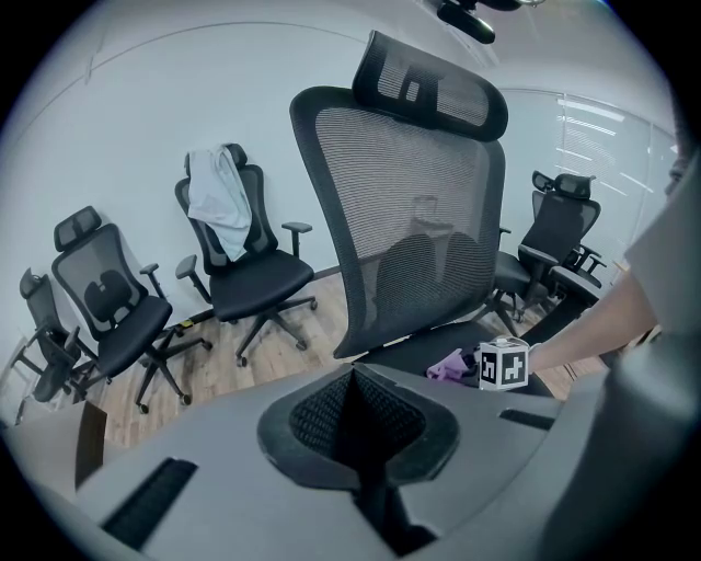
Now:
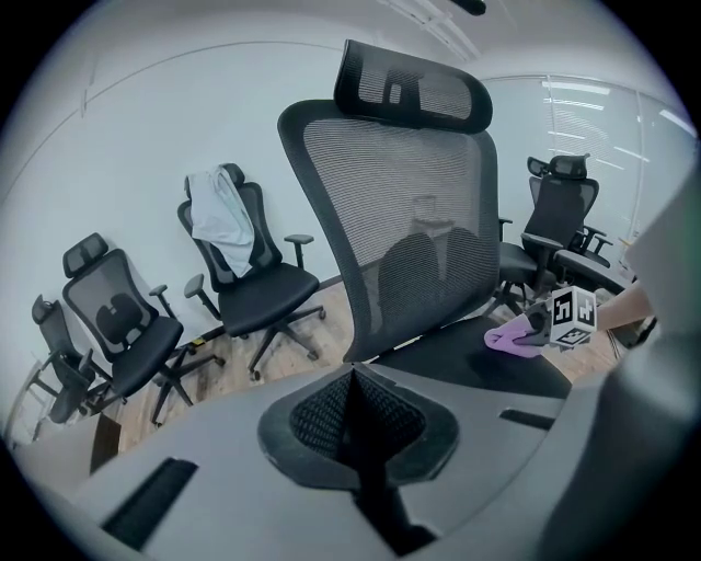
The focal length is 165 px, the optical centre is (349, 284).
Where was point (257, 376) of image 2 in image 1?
[244, 362]
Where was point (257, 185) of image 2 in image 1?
[259, 168]
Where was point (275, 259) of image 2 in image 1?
[270, 245]
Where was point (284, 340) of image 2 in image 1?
[273, 328]
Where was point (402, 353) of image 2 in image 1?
[392, 351]
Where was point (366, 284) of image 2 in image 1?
[364, 280]
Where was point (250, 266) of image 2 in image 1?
[244, 251]
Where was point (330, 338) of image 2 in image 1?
[320, 329]
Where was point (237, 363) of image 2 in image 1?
[224, 348]
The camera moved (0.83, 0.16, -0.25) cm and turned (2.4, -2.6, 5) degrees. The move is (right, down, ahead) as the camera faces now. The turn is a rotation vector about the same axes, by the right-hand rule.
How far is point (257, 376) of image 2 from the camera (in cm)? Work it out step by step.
In image 1: (244, 362)
Lens distortion: too large to triangulate
Depth: about 81.9 cm
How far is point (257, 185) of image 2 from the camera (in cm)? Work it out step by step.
In image 1: (259, 168)
Lens distortion: too large to triangulate
Depth: about 88.6 cm
